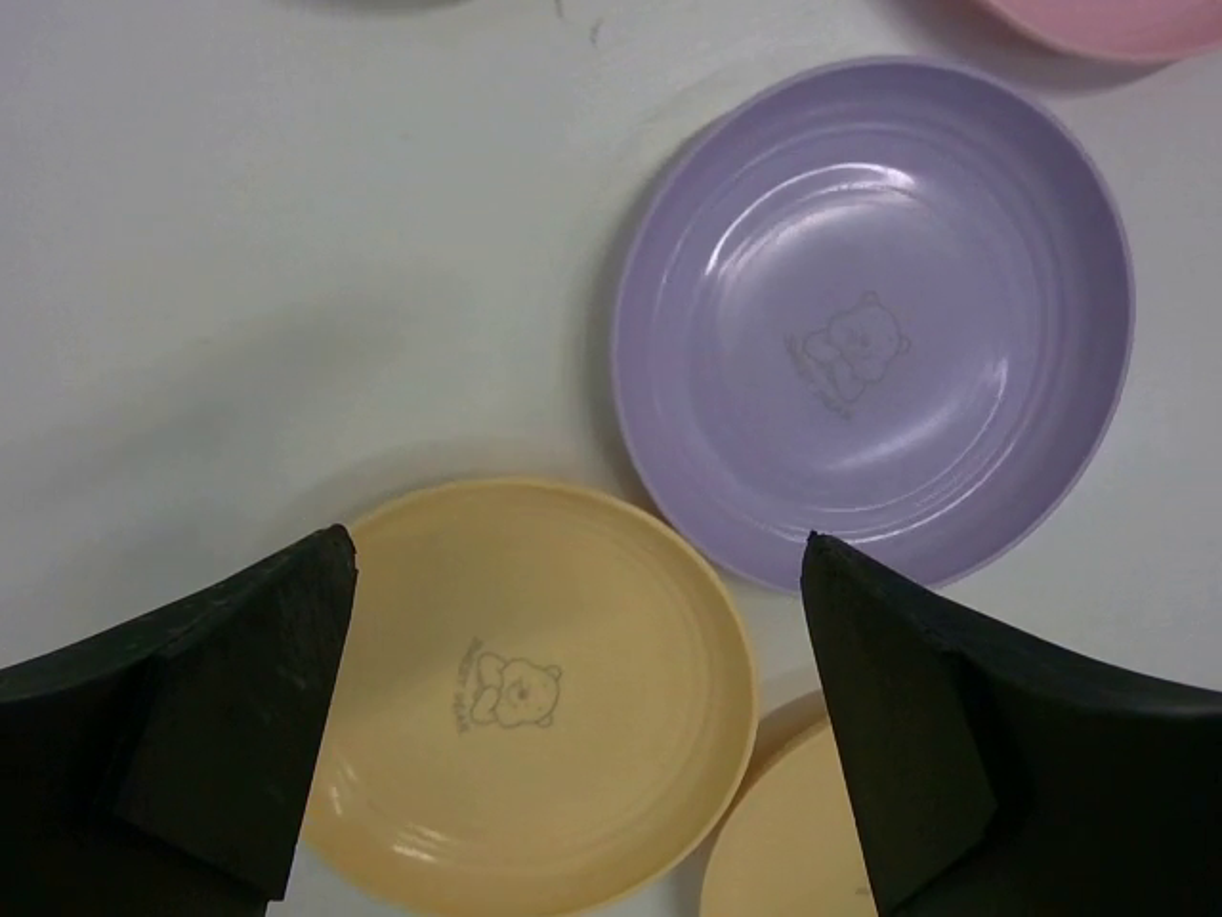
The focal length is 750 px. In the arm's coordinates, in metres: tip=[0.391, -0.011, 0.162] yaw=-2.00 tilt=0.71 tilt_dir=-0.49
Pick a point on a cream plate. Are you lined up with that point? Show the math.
Cream plate: pixel (541, 726)
Spot straight below the gripper: (579, 445)
Offset right in the picture: about -0.018 m
Offset up in the picture: about -0.122 m
Picture right, in the arm's axes = (cos(yaw), sin(yaw)) = (cos(-2.00), sin(-2.00)) = (-0.416, -0.909)
Picture up, in the arm's axes = (-sin(yaw), cos(yaw)) = (0.909, -0.416)
Move = offset right * picture right + offset up * picture up = -0.018 * (-0.416, -0.909) + (-0.122) * (0.909, -0.416) = (-0.103, 0.067) m
New position = tip + move = (0.391, -0.011) + (-0.103, 0.067) = (0.288, 0.056) m
Length of the move = sqrt((-0.103)^2 + 0.067^2) = 0.123 m
Lined up (within 0.02 m)? 0.123 >= 0.02, so no
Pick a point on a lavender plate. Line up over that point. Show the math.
Lavender plate: pixel (871, 335)
Spot straight below the gripper: (579, 445)
Offset right in the picture: about 0.116 m
Offset up in the picture: about 0.042 m
Picture right, in the arm's axes = (cos(yaw), sin(yaw)) = (cos(-2.00), sin(-2.00)) = (-0.416, -0.909)
Picture up, in the arm's axes = (-sin(yaw), cos(yaw)) = (0.909, -0.416)
Move = offset right * picture right + offset up * picture up = 0.116 * (-0.416, -0.909) + 0.042 * (0.909, -0.416) = (-0.010, -0.123) m
New position = tip + move = (0.391, -0.011) + (-0.010, -0.123) = (0.381, -0.134) m
Length of the move = sqrt((-0.010)^2 + (-0.123)^2) = 0.123 m
Lined up before moving (within 0.02 m)? 0.123 >= 0.02, so no
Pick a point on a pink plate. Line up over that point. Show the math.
Pink plate: pixel (1110, 29)
Spot straight below the gripper: (579, 445)
Offset right in the picture: about 0.196 m
Offset up in the picture: about 0.151 m
Picture right, in the arm's axes = (cos(yaw), sin(yaw)) = (cos(-2.00), sin(-2.00)) = (-0.416, -0.909)
Picture up, in the arm's axes = (-sin(yaw), cos(yaw)) = (0.909, -0.416)
Move = offset right * picture right + offset up * picture up = 0.196 * (-0.416, -0.909) + 0.151 * (0.909, -0.416) = (0.056, -0.241) m
New position = tip + move = (0.391, -0.011) + (0.056, -0.241) = (0.447, -0.252) m
Length of the move = sqrt(0.056^2 + (-0.241)^2) = 0.247 m
Lined up before moving (within 0.02 m)? 0.247 >= 0.02, so no
